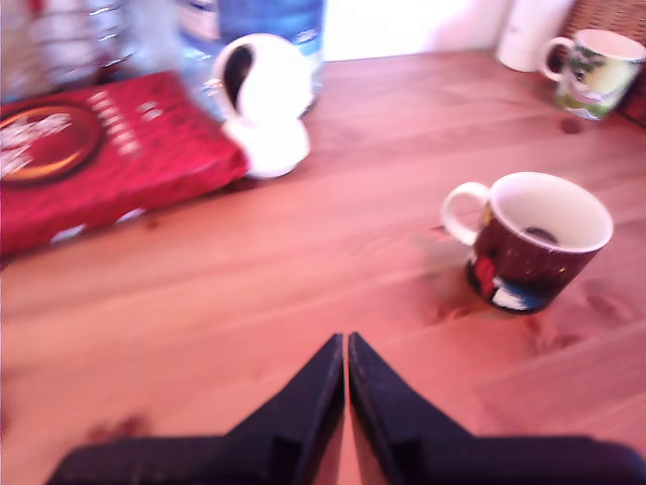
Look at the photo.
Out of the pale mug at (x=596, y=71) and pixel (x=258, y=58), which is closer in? Pixel (x=258, y=58) is closer.
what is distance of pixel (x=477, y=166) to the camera About 47.8cm from the camera.
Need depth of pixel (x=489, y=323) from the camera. 33.8cm from the camera.
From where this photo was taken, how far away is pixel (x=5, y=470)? It's 24.1cm away.
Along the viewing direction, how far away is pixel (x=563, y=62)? Roughly 60.9cm.
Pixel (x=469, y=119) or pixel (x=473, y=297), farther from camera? Pixel (x=469, y=119) sits farther back.
